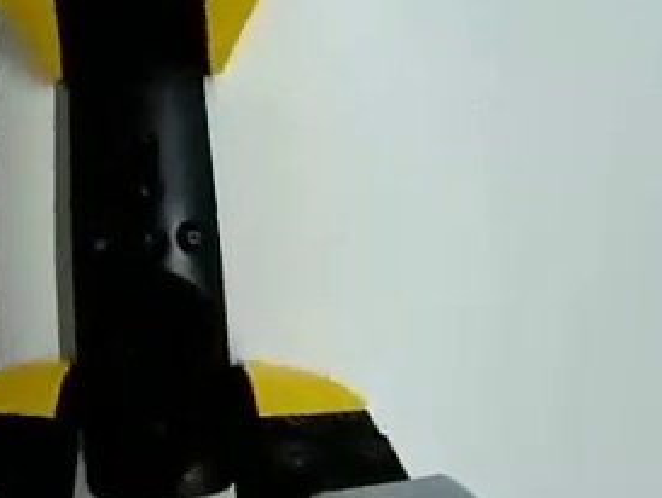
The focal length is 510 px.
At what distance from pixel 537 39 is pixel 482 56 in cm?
3.6

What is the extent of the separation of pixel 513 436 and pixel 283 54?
0.151 m

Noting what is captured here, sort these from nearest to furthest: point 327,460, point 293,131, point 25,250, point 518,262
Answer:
point 327,460, point 25,250, point 293,131, point 518,262

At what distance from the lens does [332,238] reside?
150mm

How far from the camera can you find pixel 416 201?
0.160 meters

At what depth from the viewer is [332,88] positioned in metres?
0.156

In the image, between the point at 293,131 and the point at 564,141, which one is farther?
the point at 564,141

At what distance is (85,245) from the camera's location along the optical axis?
4.59 inches

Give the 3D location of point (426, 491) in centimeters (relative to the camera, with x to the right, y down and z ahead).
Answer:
(1.7, 3.7, 7.1)

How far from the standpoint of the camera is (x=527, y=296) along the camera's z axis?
17.0 cm

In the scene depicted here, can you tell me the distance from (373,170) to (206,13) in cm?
6.9

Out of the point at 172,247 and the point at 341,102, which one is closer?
the point at 172,247

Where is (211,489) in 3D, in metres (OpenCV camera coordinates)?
(-0.026, 0.064, 0.121)

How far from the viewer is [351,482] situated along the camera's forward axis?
76mm

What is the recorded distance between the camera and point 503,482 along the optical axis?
16.1 centimetres

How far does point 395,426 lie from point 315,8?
136mm

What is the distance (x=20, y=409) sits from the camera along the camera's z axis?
78 mm

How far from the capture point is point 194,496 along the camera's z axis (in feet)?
0.389

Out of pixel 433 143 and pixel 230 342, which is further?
pixel 433 143

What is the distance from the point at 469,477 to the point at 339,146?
0.119 metres

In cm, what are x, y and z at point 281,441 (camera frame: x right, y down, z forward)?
(-0.6, 3.4, 8.6)

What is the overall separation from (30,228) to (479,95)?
15.5cm

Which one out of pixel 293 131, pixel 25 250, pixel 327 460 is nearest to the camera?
pixel 327 460
